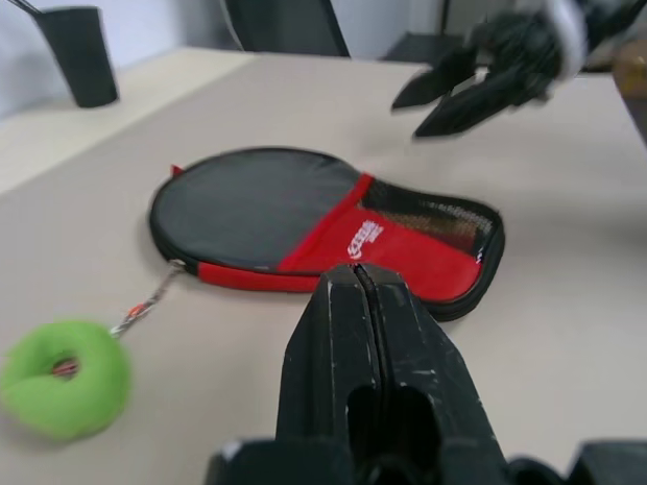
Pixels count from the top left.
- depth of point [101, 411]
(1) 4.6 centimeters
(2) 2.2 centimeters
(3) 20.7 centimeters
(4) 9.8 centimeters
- 3
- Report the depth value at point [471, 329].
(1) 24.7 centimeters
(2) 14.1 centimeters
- 1
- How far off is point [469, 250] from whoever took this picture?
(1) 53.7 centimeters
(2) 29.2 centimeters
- 2
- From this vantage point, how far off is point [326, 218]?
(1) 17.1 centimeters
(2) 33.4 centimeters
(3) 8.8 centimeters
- 2
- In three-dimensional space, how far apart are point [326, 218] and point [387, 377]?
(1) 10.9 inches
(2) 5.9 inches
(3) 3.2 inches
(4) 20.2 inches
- 1
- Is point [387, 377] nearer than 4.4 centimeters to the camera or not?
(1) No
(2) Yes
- 1
